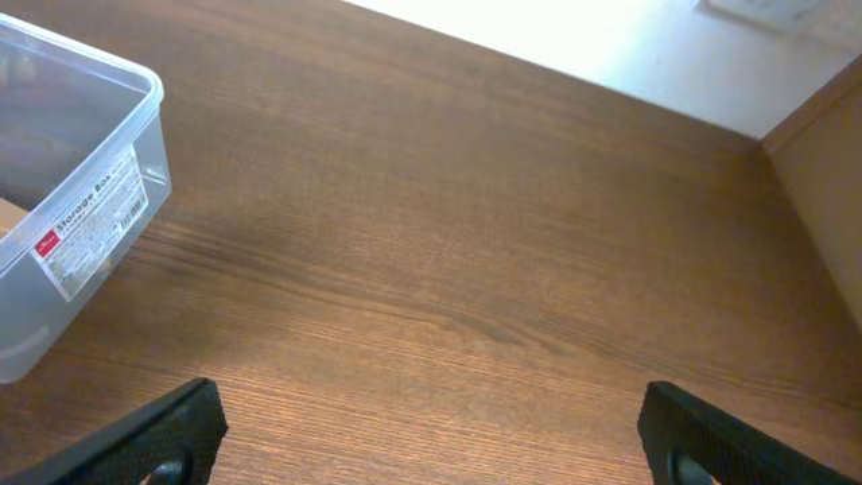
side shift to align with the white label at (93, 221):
left: 7in
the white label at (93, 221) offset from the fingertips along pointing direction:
6in
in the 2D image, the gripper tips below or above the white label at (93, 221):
below
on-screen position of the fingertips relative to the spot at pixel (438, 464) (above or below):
above
